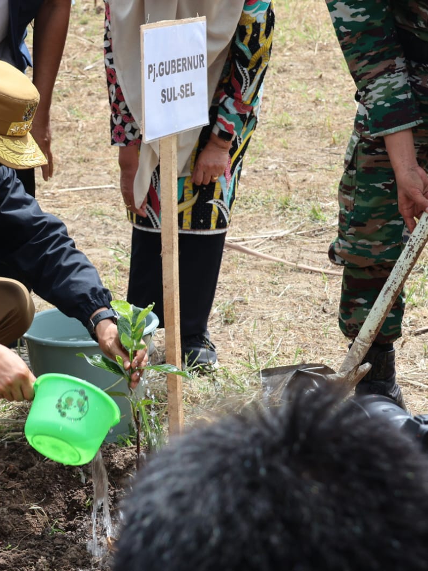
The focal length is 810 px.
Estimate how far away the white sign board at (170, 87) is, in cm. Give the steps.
Endpoints: (172, 20), (174, 134)
Real span ~ 28.2 cm
Span in pixels = sqrt((174 - 172)**2 + (134 - 20)**2) = 114 px
Depth = focal length * real span / span in pixels = 810 * 28.2 / 114 = 200.4 cm
